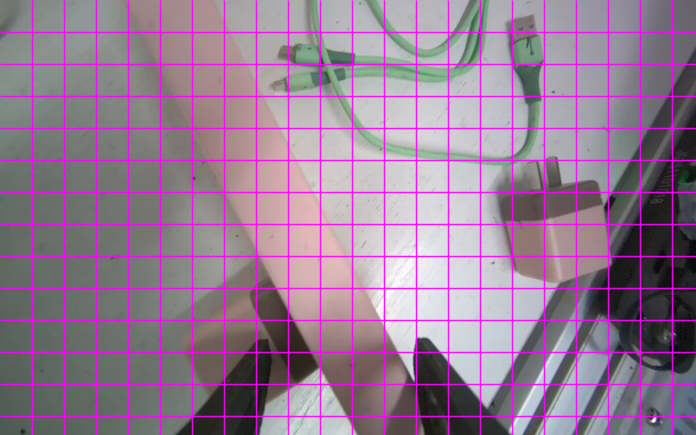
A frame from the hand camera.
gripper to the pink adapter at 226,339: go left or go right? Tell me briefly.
Left, judging by the image.

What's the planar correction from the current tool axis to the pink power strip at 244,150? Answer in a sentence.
It needs 3.5 centimetres to the left and 6.8 centimetres up.

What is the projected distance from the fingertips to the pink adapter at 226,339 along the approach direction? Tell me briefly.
Something like 0.6 centimetres.

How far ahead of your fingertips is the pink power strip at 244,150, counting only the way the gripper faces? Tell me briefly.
2.5 centimetres from the fingertips.

